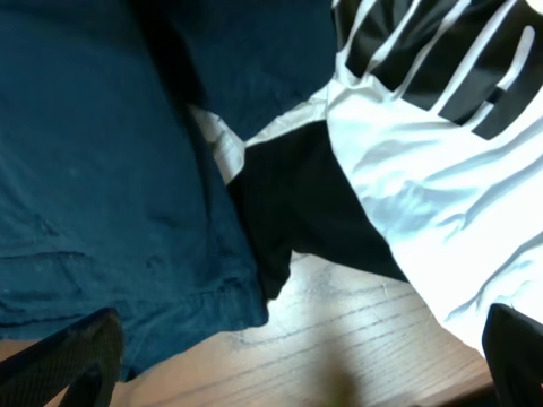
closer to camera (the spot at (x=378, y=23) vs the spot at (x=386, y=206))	The spot at (x=378, y=23).
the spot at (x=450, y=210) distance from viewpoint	267 millimeters.
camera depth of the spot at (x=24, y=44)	166 millimeters.
